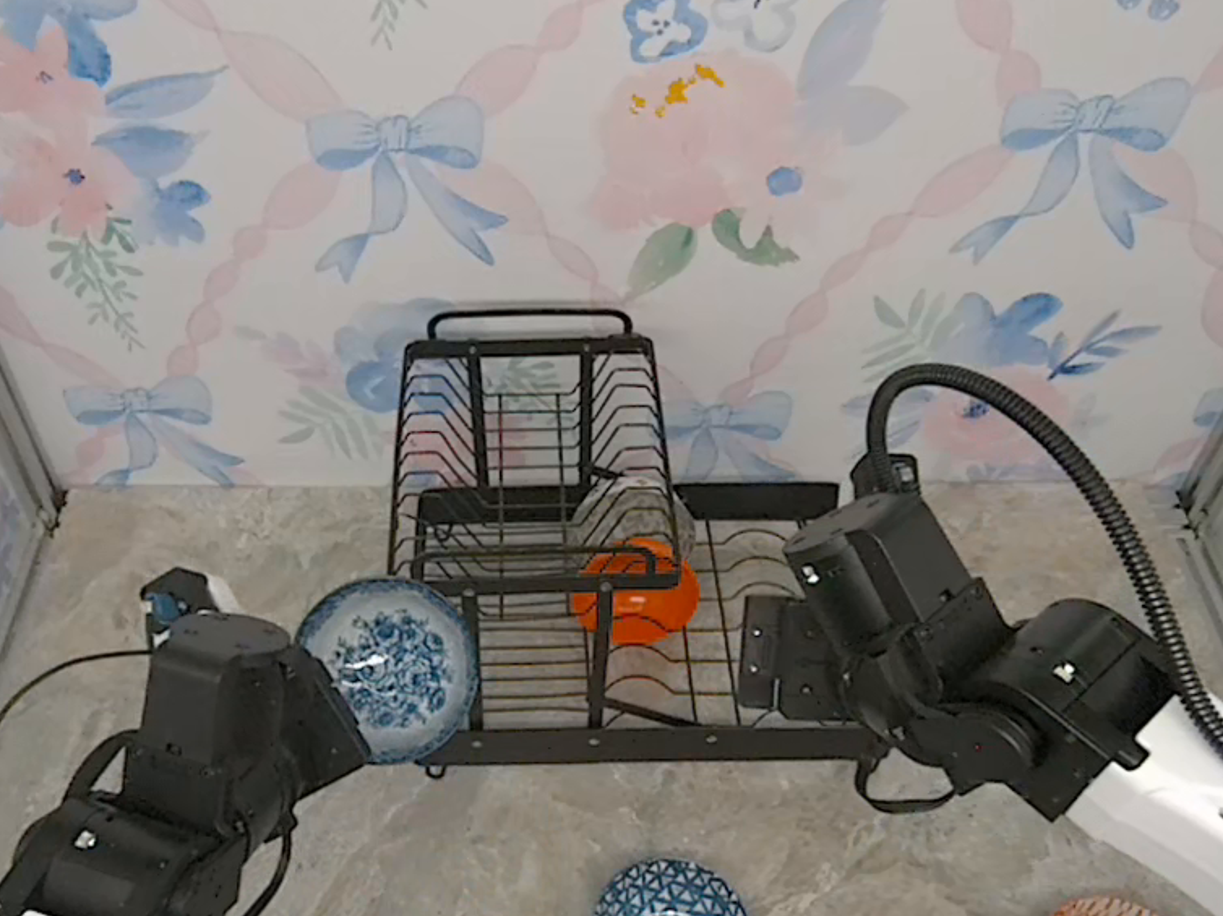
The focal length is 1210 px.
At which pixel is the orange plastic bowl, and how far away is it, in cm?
(641, 616), 109.0 cm
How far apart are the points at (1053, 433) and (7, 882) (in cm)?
46.8
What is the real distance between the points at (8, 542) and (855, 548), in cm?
96.4
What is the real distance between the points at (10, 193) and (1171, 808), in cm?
97.2
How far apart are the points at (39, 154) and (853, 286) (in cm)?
69.5
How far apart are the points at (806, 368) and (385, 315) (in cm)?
39.6
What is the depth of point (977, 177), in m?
0.998
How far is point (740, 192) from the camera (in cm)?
101.5
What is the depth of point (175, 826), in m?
0.562
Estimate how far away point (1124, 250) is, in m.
1.046
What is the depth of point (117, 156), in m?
0.978
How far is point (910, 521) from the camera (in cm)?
53.6
